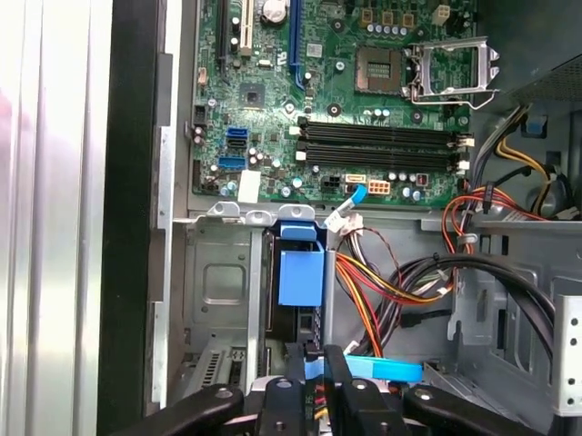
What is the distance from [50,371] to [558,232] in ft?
1.357

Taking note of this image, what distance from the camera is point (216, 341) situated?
0.324m

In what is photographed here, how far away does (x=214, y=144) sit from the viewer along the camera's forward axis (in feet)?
1.009

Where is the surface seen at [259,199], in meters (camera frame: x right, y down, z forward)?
(-0.027, -0.020, 0.313)

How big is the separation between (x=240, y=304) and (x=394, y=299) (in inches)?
5.47

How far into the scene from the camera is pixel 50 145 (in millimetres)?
313

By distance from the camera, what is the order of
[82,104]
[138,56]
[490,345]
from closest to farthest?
1. [138,56]
2. [490,345]
3. [82,104]

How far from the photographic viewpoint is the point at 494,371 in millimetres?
283

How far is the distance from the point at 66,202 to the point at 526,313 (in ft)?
1.210

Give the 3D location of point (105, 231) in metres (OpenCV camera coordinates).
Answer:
(-0.078, 0.003, 0.150)

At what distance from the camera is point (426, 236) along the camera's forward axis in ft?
1.105

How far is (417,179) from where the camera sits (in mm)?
318

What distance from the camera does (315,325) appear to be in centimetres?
18.0

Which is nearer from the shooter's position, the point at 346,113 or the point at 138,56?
the point at 138,56

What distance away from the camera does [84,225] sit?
1.041 feet

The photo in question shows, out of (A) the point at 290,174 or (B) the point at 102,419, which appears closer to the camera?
(B) the point at 102,419

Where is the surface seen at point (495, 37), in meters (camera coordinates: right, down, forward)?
(0.176, -0.160, 0.306)

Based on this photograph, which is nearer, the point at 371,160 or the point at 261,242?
the point at 261,242

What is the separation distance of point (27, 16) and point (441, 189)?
15.50 inches

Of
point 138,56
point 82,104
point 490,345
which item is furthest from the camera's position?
point 82,104

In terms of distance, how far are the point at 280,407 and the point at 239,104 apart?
0.264m

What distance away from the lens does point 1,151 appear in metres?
0.309

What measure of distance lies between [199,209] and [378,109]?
182mm
